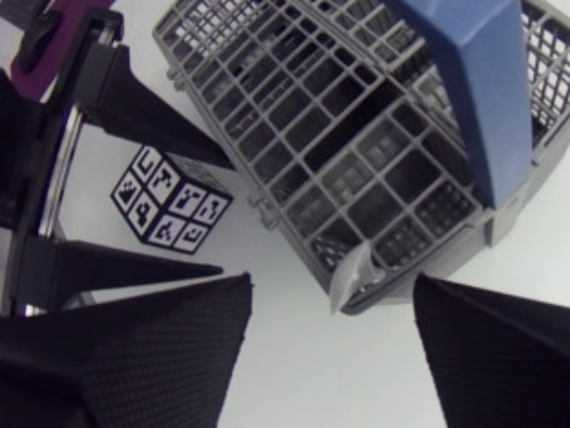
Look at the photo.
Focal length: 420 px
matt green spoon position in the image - no matt green spoon visible
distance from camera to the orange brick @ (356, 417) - not in the image
camera range to the point at (211, 55) - 21.3 cm
